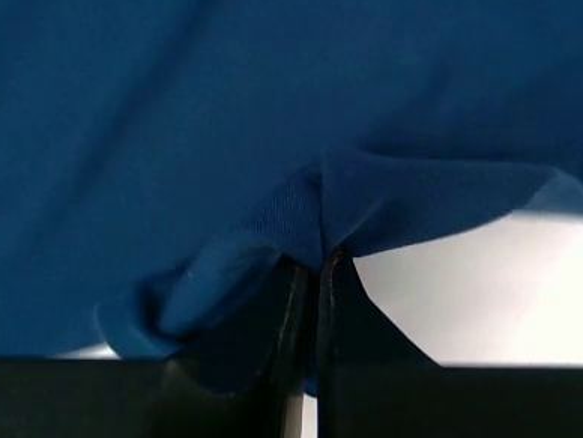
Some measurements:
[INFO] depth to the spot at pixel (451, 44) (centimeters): 21.6
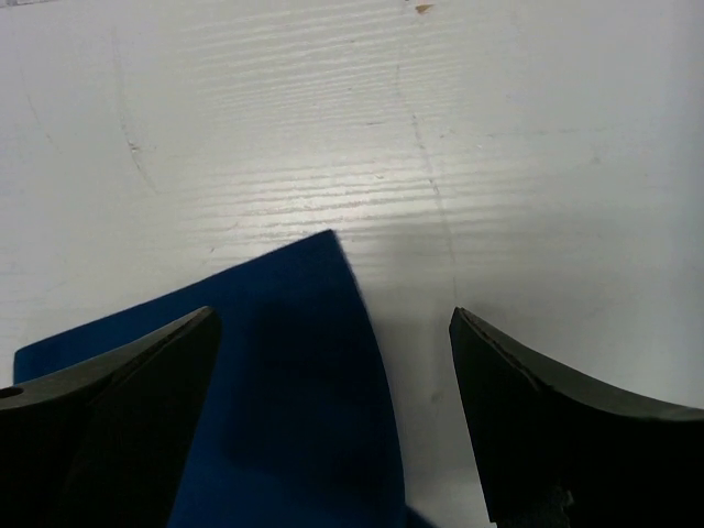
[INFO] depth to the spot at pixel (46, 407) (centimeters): 6.6
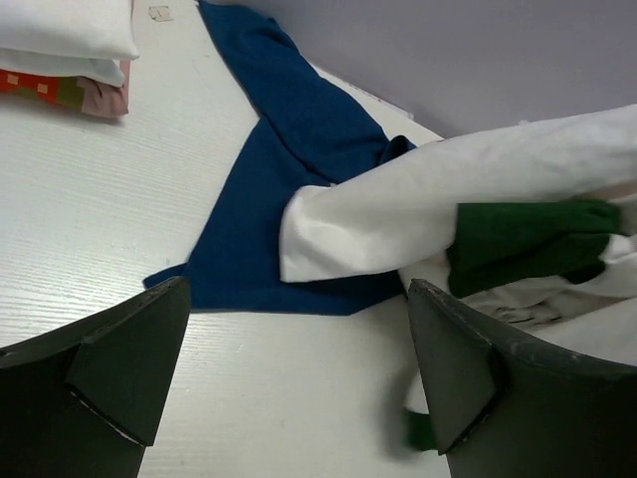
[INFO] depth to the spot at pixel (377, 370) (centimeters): 46.5
